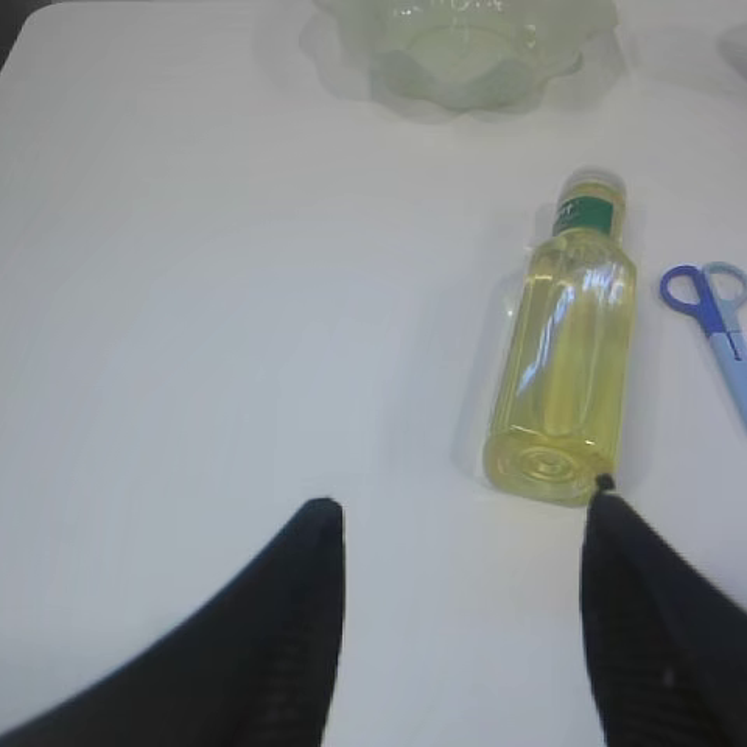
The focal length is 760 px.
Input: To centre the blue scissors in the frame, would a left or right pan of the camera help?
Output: right
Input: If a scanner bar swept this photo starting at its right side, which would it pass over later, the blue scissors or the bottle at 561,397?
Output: the bottle
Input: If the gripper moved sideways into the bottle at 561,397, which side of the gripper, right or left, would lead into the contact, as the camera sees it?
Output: right
